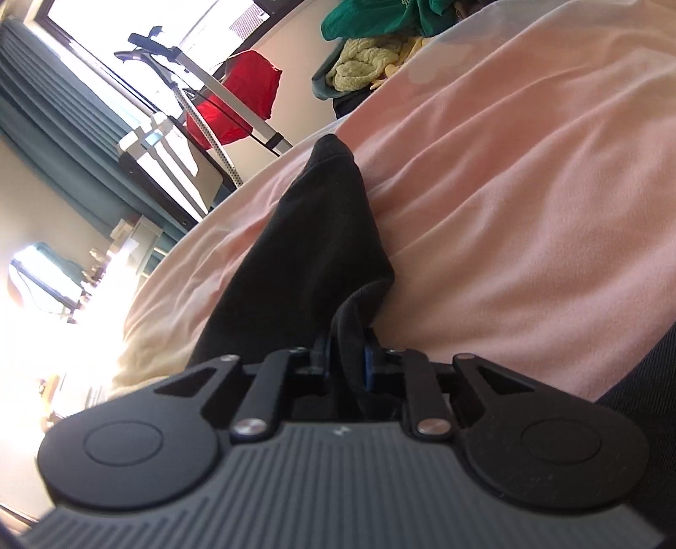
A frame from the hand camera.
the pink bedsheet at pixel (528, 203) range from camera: 0.172 metres.
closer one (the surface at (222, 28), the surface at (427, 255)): The surface at (427, 255).
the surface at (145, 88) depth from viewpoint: 1.343 metres.
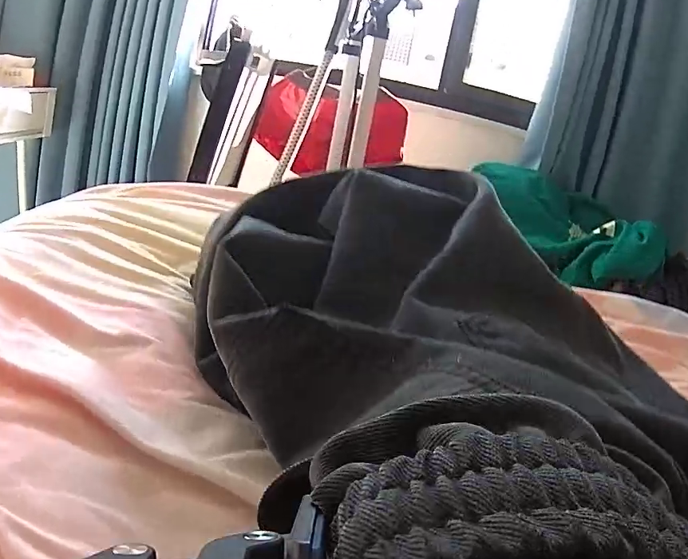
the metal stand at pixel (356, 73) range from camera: 1.310 metres.
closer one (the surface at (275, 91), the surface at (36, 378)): The surface at (36, 378).
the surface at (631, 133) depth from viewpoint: 1.686 metres.
